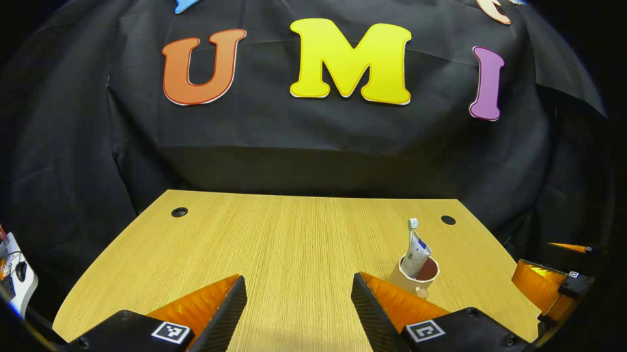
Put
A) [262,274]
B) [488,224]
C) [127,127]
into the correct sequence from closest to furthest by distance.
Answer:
1. [262,274]
2. [127,127]
3. [488,224]

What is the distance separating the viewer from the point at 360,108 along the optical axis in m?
0.542

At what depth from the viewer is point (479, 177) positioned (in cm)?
61.8

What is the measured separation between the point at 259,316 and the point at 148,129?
0.626 metres

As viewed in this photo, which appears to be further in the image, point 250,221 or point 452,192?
point 452,192

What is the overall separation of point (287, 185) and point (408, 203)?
1.243ft

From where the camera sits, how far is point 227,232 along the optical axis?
0.439m

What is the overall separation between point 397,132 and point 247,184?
17.81 inches

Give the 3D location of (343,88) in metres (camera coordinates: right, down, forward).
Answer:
(0.078, -0.257, 0.518)

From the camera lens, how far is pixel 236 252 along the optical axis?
389mm

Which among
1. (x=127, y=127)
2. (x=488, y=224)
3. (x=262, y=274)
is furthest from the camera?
(x=488, y=224)

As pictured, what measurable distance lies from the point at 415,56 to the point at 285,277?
0.685 meters

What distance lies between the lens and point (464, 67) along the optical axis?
44.2 cm

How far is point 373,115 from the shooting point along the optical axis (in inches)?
21.64

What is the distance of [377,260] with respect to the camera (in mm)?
402

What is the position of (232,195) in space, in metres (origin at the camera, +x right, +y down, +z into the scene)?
(-0.235, 0.062, 0.600)

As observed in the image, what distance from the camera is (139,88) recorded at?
0.447 metres

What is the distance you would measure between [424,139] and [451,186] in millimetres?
221

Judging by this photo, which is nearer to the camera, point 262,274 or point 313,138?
point 262,274

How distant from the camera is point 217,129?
0.535 m

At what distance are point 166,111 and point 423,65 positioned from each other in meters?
0.738

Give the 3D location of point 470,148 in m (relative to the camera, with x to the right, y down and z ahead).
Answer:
(0.532, -0.116, 0.594)
